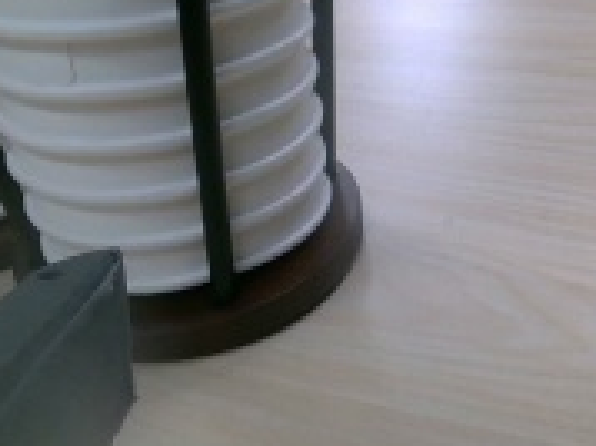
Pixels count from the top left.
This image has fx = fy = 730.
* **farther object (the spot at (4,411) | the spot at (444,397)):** The spot at (444,397).
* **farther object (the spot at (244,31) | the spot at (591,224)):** The spot at (591,224).
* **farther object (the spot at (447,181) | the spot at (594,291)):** The spot at (447,181).
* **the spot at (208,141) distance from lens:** 0.17 m.
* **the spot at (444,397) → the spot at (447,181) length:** 0.10 m.
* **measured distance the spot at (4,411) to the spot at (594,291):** 0.17 m.
